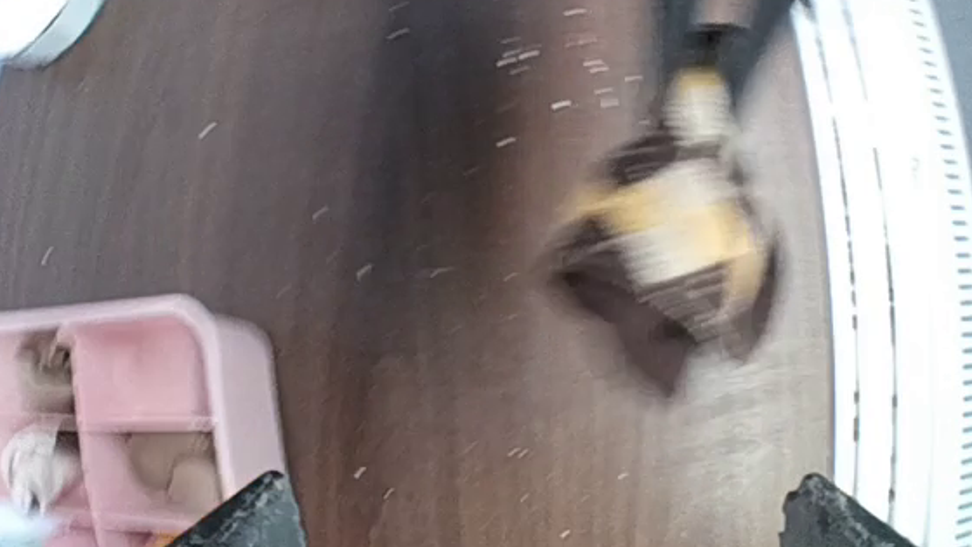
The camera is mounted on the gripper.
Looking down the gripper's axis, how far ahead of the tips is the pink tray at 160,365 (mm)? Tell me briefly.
172 mm or so.
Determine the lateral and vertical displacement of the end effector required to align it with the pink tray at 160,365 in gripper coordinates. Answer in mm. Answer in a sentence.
The gripper should go 235 mm left and 124 mm down.
